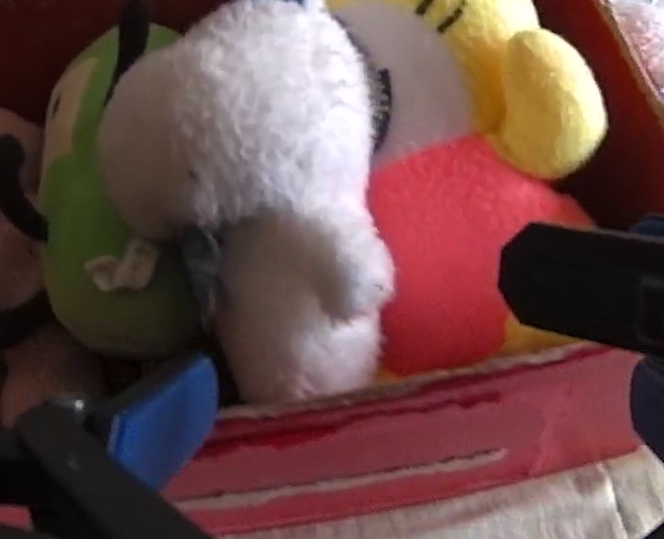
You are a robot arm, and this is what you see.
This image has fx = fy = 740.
### Looking at this photo, what's the depth of the spot at pixel (516, 119)? A rough figure will do. Use a full sentence.
From the viewpoint of this photo, the spot at pixel (516, 119) is 8 inches away.

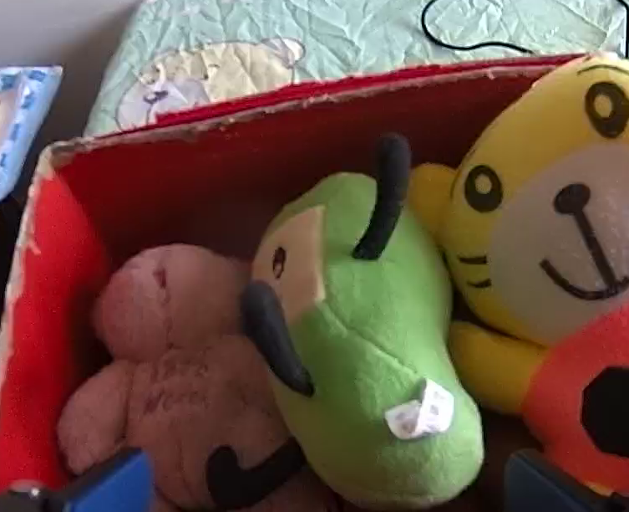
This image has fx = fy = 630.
### Looking at this photo, what's the depth of the spot at pixel (469, 73)? A rough figure will do. Use a full sentence.
From the viewpoint of this photo, the spot at pixel (469, 73) is 9 inches away.

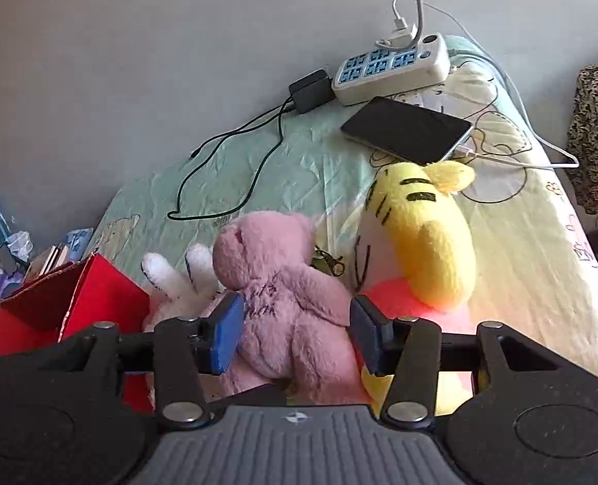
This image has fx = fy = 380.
### Looking at this photo, what's the depth of the spot at pixel (516, 224)? A rough figure will do. Use a full sentence.
From the viewpoint of this photo, the spot at pixel (516, 224) is 11 inches away.

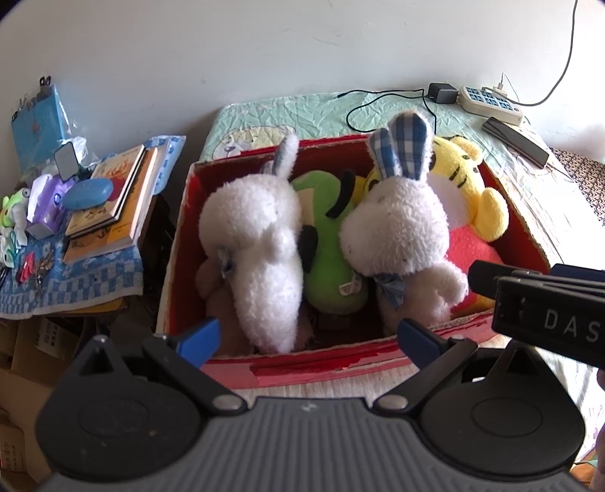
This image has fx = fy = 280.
### Looking at this photo, what's the depth of the spot at pixel (288, 69)? A rough figure will do. Use a full sentence.
From the viewpoint of this photo, the spot at pixel (288, 69) is 20 inches away.

